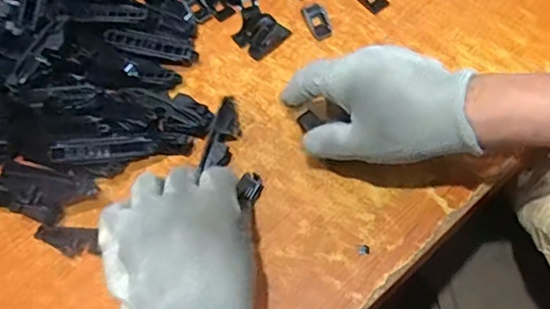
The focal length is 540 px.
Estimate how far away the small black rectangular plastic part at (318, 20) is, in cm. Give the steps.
Edge pixels: (310, 5), (326, 39)
True size ≈ 3.3 cm
Size in the image = √((326 - 310)² + (39 - 5)²) = 38 px
Distance = focal length × true size / size in the image = 540 × 3.3 / 38 = 46.9 cm
